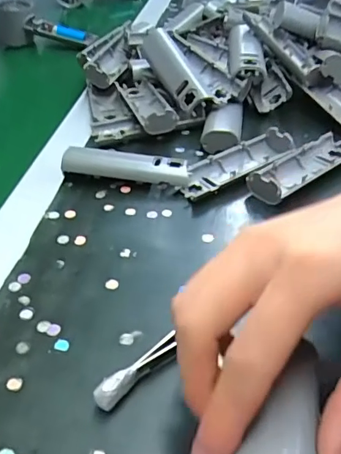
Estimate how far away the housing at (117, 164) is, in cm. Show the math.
Endpoints: (61, 159), (188, 173)
True size ≈ 10.5 cm
Apparent size = √((188 − 61)² + (173 − 159)²) = 128 px
Focal length ≈ 470 px
Distance from the camera = focal length × true size ÷ apparent size = 470 × 10.5 ÷ 128 = 38.6 cm
